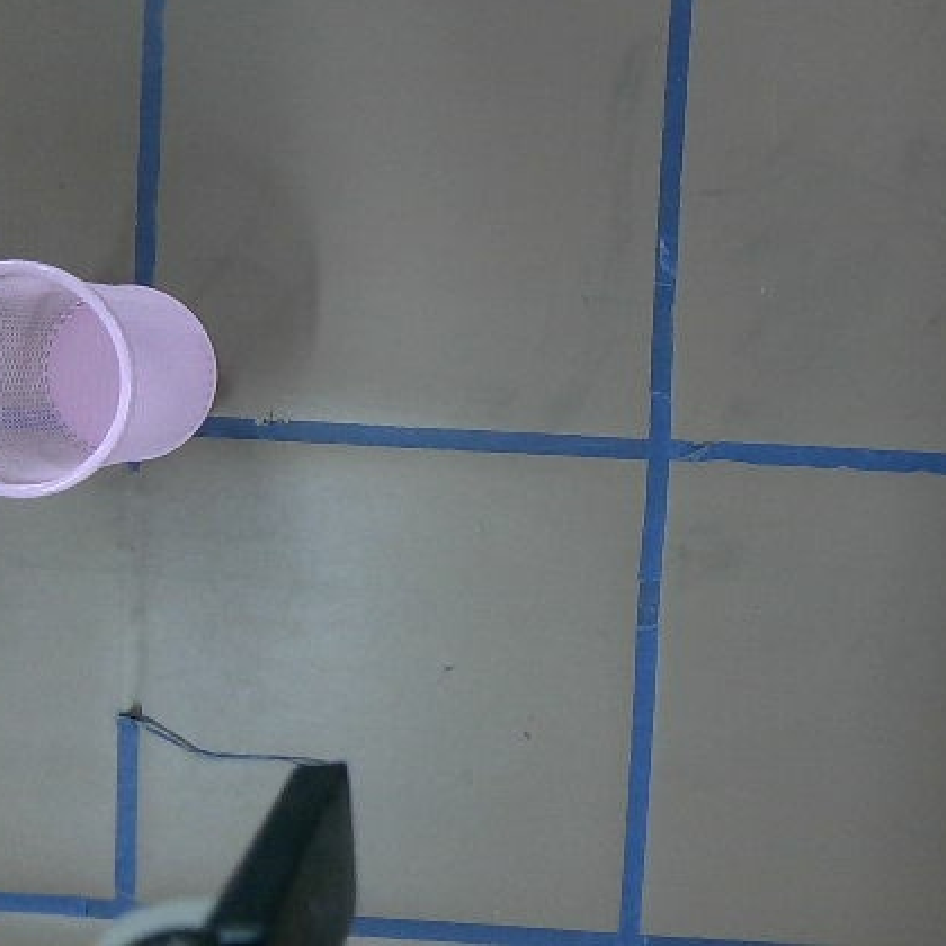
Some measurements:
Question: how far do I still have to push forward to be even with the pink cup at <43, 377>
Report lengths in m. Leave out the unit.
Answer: 0.336

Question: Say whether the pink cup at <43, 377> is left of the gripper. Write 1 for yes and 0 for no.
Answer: 1

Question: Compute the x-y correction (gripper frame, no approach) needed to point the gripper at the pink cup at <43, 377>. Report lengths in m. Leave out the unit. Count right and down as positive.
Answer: [-0.268, -0.034]

